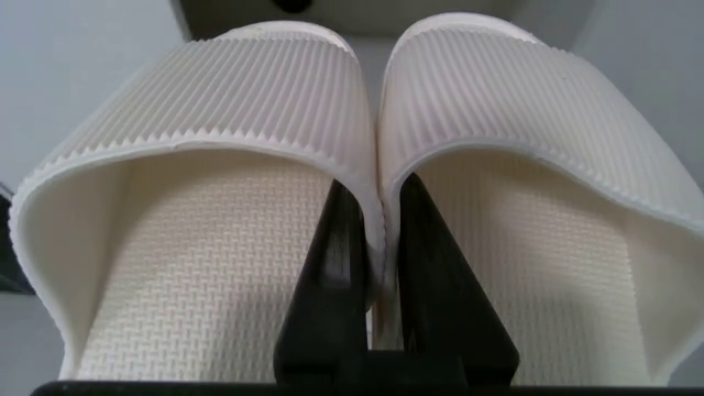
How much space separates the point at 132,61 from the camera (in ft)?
0.82

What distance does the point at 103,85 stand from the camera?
26.4 cm
